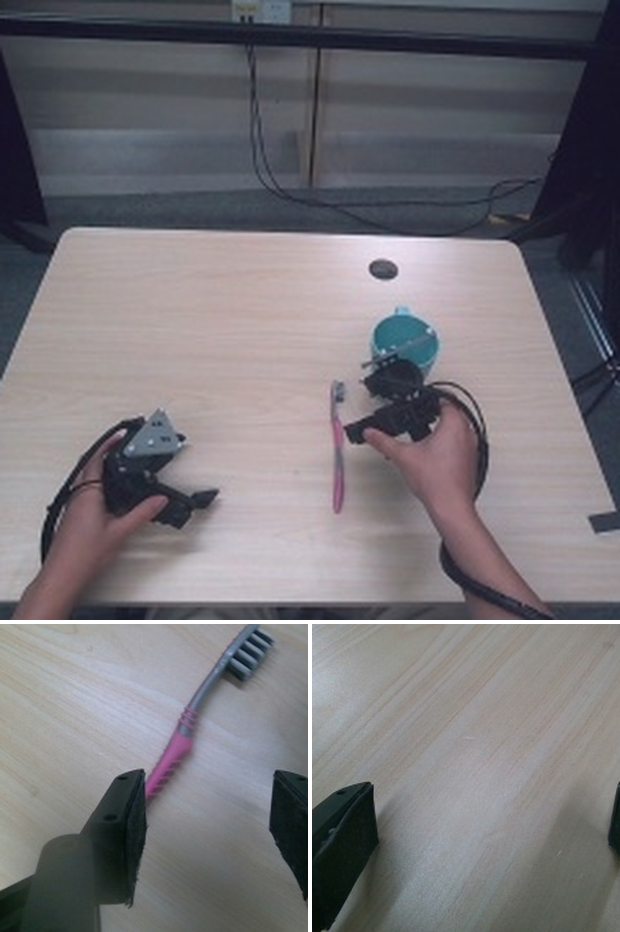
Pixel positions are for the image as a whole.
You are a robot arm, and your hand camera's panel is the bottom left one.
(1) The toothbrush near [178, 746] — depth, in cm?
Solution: Approximately 14.2 cm
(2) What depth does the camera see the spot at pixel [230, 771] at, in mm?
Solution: Approximately 145 mm
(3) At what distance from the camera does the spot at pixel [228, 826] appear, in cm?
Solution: Approximately 14.1 cm
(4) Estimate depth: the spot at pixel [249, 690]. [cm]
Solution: Approximately 14.9 cm
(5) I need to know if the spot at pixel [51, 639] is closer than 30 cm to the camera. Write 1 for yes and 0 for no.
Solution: 1
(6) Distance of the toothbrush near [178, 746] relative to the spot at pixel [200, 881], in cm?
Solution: Approximately 6.5 cm
